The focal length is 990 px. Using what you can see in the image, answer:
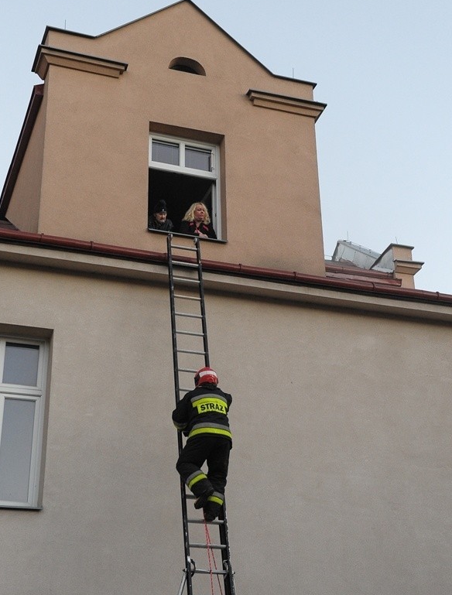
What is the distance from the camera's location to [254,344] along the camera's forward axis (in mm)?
10117

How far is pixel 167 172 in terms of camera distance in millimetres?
11568

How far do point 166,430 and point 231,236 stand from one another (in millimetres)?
2773

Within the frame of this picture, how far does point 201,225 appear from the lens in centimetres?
1127

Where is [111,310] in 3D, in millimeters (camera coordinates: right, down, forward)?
(-1126, 130, 9754)

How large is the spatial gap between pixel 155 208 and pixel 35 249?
2.39 m

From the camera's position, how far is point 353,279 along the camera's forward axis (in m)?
12.5

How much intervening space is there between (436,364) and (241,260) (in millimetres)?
2419

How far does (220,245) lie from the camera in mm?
11072

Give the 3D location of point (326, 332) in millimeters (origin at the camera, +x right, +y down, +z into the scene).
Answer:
(1064, 370, 10518)

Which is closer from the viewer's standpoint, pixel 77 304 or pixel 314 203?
pixel 77 304

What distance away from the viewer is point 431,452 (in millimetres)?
10192

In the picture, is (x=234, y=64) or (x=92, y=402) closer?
(x=92, y=402)

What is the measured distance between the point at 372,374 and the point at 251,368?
138cm

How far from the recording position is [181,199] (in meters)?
12.7

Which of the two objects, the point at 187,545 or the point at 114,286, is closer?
the point at 187,545

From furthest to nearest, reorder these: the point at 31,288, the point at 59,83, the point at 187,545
the point at 59,83
the point at 31,288
the point at 187,545

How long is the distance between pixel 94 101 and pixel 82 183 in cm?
117

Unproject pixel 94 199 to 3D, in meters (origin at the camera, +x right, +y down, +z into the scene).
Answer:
(-1.44, -1.07, 10.76)

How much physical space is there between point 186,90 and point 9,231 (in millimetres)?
3487

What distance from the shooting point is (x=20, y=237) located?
9.49m

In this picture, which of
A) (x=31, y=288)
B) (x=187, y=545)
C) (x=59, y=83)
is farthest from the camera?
(x=59, y=83)

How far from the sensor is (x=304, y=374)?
33.3 feet
